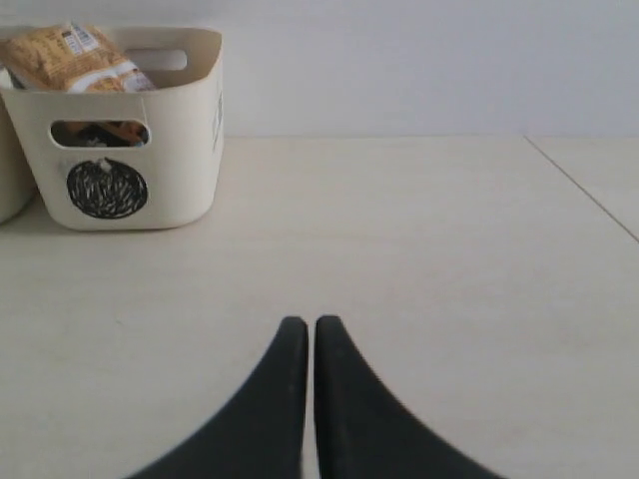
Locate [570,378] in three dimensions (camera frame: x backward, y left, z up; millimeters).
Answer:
(-338, -172, -109)

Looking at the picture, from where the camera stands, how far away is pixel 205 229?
0.485 metres

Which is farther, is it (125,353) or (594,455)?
(125,353)

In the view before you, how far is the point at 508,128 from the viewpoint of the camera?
2.278 ft

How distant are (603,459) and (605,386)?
0.193ft

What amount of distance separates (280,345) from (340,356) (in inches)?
0.51

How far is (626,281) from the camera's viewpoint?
42.9 centimetres

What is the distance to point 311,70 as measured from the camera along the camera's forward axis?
2.086 feet

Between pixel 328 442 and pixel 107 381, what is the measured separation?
0.298 metres

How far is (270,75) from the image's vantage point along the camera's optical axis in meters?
0.638

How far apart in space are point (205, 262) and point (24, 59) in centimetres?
23.8

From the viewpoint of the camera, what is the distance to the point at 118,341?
0.358 meters

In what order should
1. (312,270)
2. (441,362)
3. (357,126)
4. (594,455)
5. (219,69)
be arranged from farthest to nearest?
(357,126), (219,69), (312,270), (441,362), (594,455)

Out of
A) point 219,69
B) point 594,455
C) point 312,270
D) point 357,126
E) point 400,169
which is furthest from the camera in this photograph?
point 357,126

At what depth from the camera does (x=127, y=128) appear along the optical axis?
0.463 metres

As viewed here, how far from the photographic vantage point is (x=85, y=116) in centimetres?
39.8

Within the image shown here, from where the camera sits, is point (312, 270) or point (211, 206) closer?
point (312, 270)

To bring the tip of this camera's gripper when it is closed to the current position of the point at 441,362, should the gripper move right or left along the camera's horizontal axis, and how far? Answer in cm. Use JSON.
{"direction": "right", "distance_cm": 8.7}

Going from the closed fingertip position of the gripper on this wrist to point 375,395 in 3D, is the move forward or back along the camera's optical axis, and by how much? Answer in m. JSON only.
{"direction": "back", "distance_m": 0.039}

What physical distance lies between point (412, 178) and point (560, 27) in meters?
0.270

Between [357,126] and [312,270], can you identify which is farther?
[357,126]

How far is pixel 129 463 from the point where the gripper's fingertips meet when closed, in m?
0.220

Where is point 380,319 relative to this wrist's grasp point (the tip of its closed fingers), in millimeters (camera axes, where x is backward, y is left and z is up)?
(-262, -49, -47)

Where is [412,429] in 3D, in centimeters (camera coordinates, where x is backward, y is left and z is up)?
(-7.1, -1.4, -3.1)

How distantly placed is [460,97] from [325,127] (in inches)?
7.30

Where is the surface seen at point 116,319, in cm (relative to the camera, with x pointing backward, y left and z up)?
(-37.7, 15.3, -7.7)

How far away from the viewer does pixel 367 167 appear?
2.010 ft
